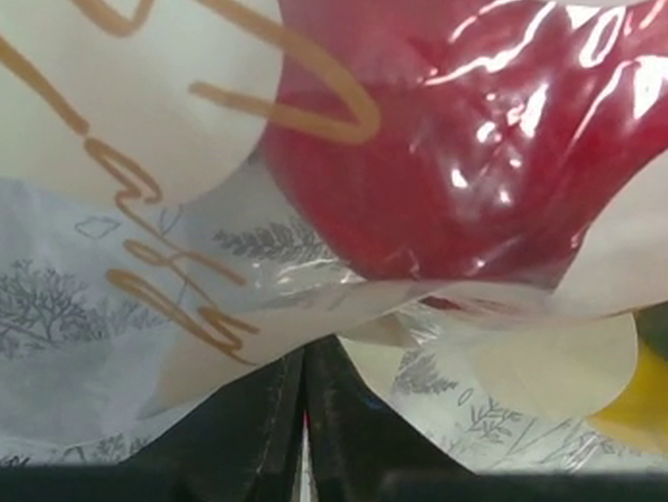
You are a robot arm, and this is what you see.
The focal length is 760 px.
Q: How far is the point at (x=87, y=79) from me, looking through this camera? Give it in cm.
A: 8.4cm
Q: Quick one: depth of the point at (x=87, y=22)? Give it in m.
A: 0.081m
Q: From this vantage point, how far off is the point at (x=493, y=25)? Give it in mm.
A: 72mm
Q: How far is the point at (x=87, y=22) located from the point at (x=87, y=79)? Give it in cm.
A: 0.6cm
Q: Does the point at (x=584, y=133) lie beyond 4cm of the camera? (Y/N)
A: Y
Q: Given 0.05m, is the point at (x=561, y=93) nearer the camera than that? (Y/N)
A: N
